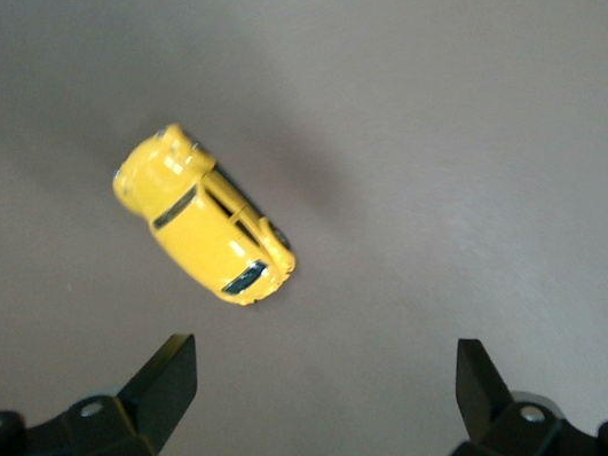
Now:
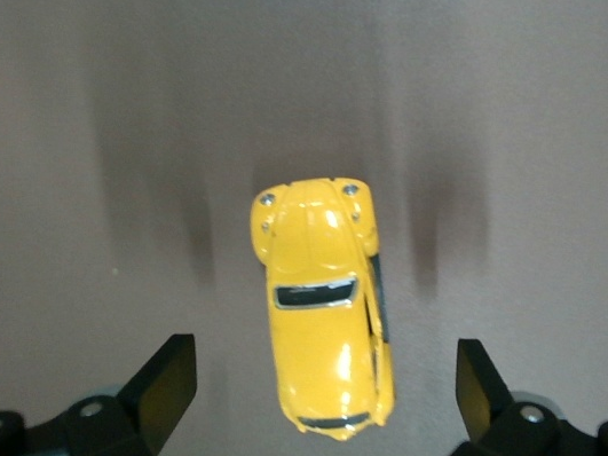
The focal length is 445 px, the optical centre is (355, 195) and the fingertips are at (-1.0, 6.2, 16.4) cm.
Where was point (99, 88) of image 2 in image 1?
out of view
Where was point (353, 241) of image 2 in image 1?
[187, 166]
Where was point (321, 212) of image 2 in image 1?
[154, 160]
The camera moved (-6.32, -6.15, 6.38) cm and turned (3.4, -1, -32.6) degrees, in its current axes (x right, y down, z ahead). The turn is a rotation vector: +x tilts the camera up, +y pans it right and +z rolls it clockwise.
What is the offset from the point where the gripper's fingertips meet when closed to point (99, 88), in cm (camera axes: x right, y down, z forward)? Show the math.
In image 1: out of view, so can't triangulate
Depth: about 17.8 cm
Right of the camera: about -10.4 cm
Down from the camera: about -4.3 cm
Offset = (right, down, depth) - fingertips = (-10.4, -4.3, 17.8) - (-1.0, 6.2, 16.4) = (-9.4, -10.5, 1.4) cm
Would the fingertips close on that exact spot? no
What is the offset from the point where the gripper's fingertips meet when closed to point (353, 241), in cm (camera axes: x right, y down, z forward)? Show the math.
In image 1: (187, 166)
Lens distortion: small
Corrected for the turn = (187, 166) rotated by (-3.4, 1, 32.6) degrees = (231, 109)
Shift in y = 109 - 241 = -132 px
Pixels from centre = 109 - 195 = -86 px
Depth = (focal length * move down - pixels from centre * move ahead) / shift = (445 * (-6.15) - (-86) * 6.38) / (-132) = (-2736.75 - (-548.68)) / (-132) = -2188.07 / (-132) = 16.6 cm
Right of the camera = (x - centre x) * depth / focal length = (353 - 355) * 16.6 / 445 = -0.1 cm
Down from the camera = (y - centre y) * depth / focal length = (241 - 195) * 16.6 / 445 = 1.7 cm
Offset = (right, down, depth) - fingertips = (-0.1, 1.7, 16.6) - (-1.0, 6.2, 16.4) = (0.9, -4.5, 0.2) cm
Would the fingertips close on that exact spot? no
